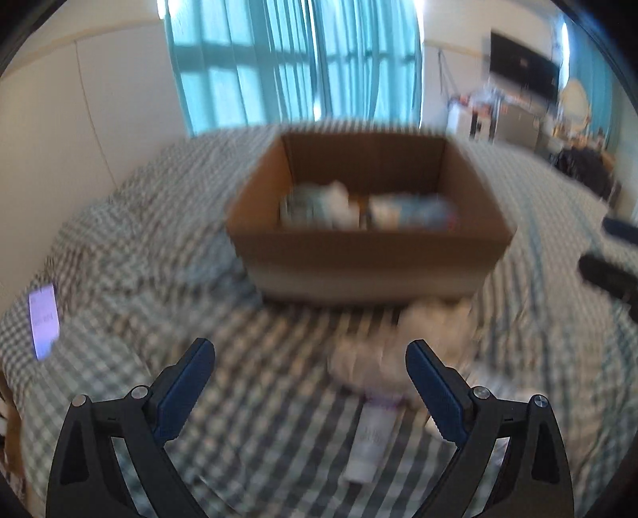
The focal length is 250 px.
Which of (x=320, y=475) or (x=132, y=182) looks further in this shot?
(x=132, y=182)

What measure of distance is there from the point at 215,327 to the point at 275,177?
0.550ft

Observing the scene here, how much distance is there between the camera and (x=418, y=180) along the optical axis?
29.0cm

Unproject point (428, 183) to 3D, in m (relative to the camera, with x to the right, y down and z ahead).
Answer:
(0.161, -0.121, 0.288)

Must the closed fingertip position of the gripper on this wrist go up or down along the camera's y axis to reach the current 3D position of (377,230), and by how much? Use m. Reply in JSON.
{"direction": "up", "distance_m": 0.060}

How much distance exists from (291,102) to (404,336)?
1.70 metres

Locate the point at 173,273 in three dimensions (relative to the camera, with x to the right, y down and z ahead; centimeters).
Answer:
(-16.4, 0.1, 26.1)

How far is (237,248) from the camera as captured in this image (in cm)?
17.1

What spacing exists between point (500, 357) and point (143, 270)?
0.42 meters

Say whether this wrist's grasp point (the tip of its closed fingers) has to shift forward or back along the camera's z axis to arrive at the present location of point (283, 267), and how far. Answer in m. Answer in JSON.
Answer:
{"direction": "forward", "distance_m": 0.050}

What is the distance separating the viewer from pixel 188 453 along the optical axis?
0.453 ft

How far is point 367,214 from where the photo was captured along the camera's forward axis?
28.4 centimetres

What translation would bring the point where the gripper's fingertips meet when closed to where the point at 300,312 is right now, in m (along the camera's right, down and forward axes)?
(-0.009, 0.003, 0.102)

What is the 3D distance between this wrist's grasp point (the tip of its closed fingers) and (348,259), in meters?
0.06

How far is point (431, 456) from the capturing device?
0.12 metres

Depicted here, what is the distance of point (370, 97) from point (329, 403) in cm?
232.9

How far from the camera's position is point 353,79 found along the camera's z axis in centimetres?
162.2

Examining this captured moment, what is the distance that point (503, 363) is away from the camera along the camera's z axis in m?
0.15

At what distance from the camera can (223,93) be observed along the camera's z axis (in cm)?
82.1

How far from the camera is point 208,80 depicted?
0.72 meters

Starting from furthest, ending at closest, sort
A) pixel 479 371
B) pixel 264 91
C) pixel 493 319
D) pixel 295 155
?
pixel 264 91, pixel 295 155, pixel 493 319, pixel 479 371

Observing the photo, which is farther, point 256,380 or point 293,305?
point 293,305

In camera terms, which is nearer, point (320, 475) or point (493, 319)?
point (320, 475)

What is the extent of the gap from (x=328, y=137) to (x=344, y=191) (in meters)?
0.08

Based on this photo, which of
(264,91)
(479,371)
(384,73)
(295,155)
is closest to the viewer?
(479,371)

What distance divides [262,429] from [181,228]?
11.22 inches

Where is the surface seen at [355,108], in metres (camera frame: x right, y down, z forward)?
(0.414, -1.478, 1.831)
